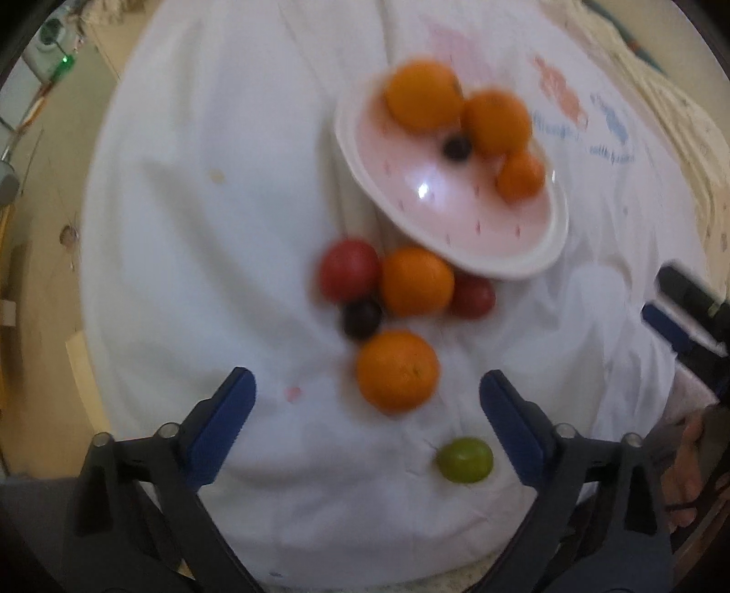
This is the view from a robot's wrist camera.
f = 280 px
Operator: How far does the camera sit from the dark berry located at (361,318) (centimeters)? Answer in a sentence.
Robot: It's 15.0 centimeters away.
Operator: How far does the camera sit from the tomato located at (348,271) (centimeters)? Answer in a sentence.
Robot: It's 14.1 centimeters away.
Operator: How far does the camera sit from the white sheet located at (205,227) (centimeters)? Answer in a sentence.
Robot: It's 12.8 centimeters away.
Operator: How far does the camera sit from the green fruit located at (465,460) (centimeters)? Answer in a sentence.
Robot: It's 13.1 centimeters away.
Operator: How far does the camera sit from the point at (371,468) (centimeters)? Answer in a sentence.
Robot: It's 13.7 centimeters away.
Operator: How far does the camera sit from the point at (249,254) (centimeters)? Answer in a sentence.
Robot: It's 13.7 centimeters away.
Operator: What distance is the point at (354,392) from the camera at (centimeters)? Tell me briefly.
Robot: Estimated at 14.7 centimeters.
